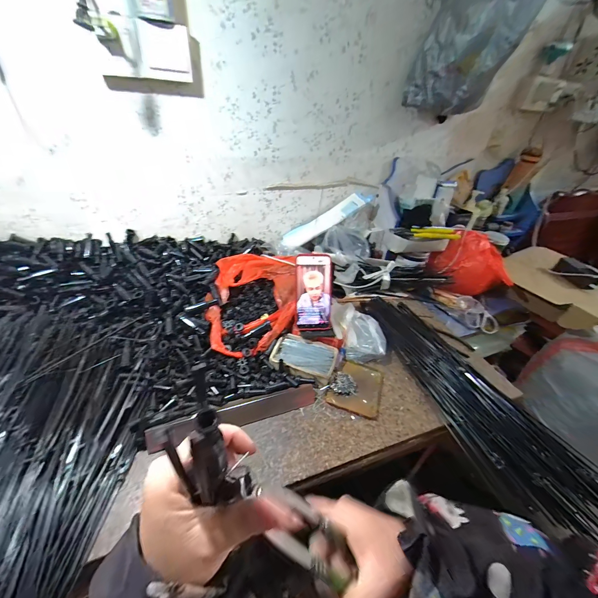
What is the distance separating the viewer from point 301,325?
606mm

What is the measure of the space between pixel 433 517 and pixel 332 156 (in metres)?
0.877

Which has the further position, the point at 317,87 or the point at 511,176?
the point at 511,176

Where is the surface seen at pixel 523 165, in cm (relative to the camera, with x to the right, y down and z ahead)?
(85.0, -50.4, 104.2)

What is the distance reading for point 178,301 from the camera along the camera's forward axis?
624mm

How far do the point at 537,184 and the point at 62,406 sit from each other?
194.7 centimetres

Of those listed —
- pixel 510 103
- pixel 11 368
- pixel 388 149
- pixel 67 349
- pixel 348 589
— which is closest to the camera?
pixel 348 589

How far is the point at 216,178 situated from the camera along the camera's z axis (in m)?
0.759

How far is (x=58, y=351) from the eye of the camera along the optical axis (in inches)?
19.67

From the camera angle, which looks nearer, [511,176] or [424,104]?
[424,104]

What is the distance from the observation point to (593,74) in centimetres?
97.8

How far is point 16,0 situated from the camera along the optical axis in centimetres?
47.7

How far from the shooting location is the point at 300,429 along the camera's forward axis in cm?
49.2

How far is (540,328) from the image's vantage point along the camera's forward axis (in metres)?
1.104

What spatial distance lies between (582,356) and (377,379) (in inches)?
28.47

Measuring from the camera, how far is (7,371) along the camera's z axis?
0.427m

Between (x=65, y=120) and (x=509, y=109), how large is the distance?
1.380m

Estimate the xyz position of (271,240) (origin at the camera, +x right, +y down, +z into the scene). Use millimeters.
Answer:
(-94, -200, 933)

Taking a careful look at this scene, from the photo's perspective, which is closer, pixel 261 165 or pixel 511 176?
pixel 261 165

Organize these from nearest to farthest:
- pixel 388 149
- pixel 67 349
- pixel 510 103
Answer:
pixel 67 349, pixel 388 149, pixel 510 103

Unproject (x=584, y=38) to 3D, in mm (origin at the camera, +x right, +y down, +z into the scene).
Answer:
(950, -868, 917)

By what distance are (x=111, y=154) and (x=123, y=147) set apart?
0.032 meters

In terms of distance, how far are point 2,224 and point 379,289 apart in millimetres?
987
